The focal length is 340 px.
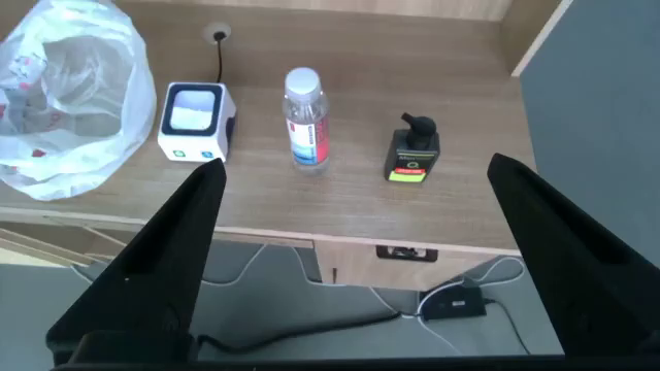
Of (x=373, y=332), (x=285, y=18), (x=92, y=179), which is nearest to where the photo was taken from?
(x=92, y=179)

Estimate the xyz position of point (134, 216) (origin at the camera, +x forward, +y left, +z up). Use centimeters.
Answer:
(52.5, 30.0, -5.2)

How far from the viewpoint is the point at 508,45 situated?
2.049ft

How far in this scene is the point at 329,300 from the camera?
1.132 m

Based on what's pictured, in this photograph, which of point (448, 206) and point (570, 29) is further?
point (570, 29)

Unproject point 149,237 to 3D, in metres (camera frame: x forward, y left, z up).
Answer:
(0.084, 0.044, -0.013)

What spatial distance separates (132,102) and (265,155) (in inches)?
8.38

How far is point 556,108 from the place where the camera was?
139.7cm

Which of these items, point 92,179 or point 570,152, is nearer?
point 92,179

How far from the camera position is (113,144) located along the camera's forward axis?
507 millimetres

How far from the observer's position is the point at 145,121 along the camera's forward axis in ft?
1.791

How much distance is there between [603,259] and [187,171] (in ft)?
1.818

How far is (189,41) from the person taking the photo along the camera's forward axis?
2.175 ft

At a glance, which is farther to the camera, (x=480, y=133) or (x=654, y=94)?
(x=654, y=94)

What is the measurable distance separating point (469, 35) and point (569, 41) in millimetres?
1236

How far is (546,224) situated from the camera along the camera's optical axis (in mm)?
89

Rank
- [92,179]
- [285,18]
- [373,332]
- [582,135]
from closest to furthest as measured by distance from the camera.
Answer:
[92,179], [285,18], [373,332], [582,135]

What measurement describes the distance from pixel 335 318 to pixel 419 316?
280mm

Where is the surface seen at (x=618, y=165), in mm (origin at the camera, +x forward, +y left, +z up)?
(1303, -1137, 70)

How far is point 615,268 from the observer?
7.3 centimetres

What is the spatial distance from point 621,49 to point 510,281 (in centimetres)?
120.1

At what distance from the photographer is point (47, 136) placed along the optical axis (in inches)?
20.01

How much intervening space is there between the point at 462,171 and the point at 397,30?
310 millimetres
